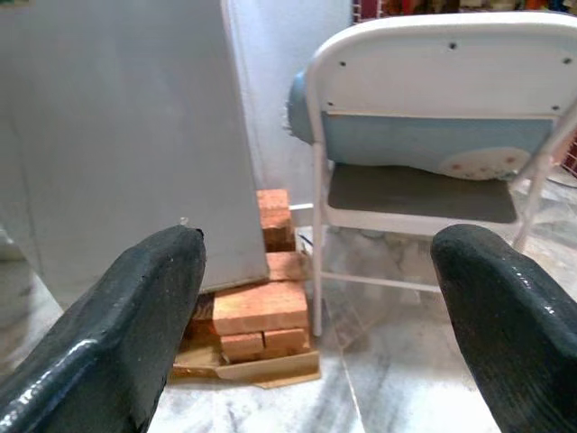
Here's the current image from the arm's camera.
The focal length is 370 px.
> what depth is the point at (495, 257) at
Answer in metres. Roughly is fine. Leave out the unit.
0.08
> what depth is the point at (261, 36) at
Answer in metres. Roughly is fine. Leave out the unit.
0.89
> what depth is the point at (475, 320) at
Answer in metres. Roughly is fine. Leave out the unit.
0.08
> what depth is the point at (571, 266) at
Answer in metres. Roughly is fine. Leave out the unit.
1.05
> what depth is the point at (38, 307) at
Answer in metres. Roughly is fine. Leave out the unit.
1.06
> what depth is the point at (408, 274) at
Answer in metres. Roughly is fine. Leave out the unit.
1.04
